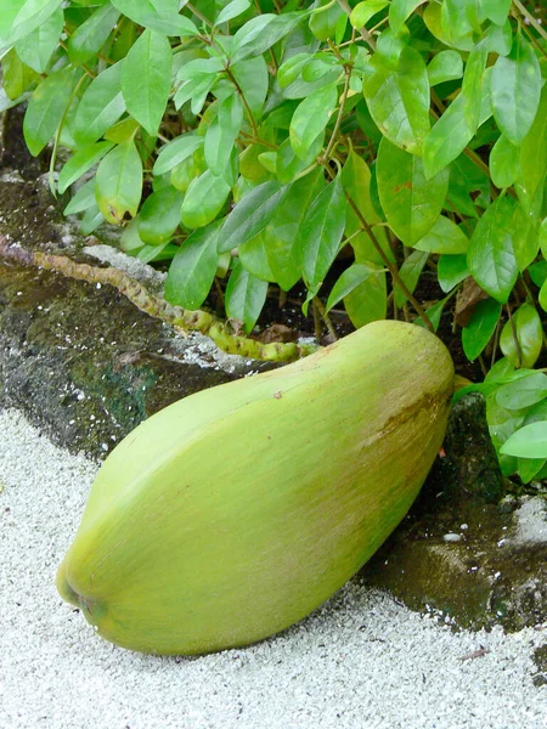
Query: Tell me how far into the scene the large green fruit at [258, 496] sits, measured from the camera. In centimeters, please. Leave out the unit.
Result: 100.4
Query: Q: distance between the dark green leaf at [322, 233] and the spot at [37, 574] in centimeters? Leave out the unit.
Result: 31.5
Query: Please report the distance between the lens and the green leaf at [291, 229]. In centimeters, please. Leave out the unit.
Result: 113.7
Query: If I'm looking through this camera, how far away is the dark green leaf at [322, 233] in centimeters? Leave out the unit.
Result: 109.9
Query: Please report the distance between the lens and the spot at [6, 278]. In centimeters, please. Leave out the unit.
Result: 140.0
